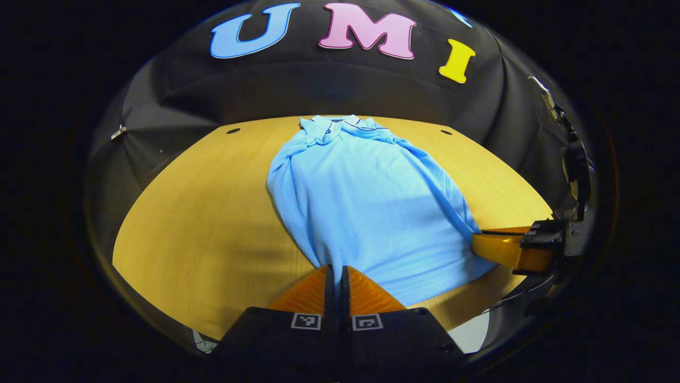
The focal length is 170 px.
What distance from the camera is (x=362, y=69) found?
17.26 inches

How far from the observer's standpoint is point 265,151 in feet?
1.123

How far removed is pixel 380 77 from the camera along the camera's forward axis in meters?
0.465

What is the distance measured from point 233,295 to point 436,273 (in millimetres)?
208

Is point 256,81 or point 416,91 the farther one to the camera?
point 416,91

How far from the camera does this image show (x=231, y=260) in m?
0.144

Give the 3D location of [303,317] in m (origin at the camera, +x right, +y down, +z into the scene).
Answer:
(-0.018, 0.070, 0.063)

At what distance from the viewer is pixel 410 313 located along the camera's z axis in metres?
0.062

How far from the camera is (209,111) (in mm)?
462

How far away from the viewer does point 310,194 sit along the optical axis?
0.225 m

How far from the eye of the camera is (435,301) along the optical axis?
0.115 meters

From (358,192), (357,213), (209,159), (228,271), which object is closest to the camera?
(228,271)

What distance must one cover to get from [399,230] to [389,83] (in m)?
0.610

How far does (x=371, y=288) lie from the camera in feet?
0.335

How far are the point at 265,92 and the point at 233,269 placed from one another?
0.634 m

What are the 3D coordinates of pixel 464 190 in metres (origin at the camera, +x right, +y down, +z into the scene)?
(0.235, -0.009, 0.257)

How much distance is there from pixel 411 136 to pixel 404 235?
40.6 centimetres

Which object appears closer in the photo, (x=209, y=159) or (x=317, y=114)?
(x=209, y=159)

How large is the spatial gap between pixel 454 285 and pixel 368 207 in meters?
0.153

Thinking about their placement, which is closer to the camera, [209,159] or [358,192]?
[358,192]

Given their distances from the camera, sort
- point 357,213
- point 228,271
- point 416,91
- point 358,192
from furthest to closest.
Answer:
point 416,91 > point 358,192 > point 357,213 > point 228,271

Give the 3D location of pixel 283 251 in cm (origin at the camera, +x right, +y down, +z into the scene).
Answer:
(-5.8, 6.8, 16.2)

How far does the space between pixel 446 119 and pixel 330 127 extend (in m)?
0.599
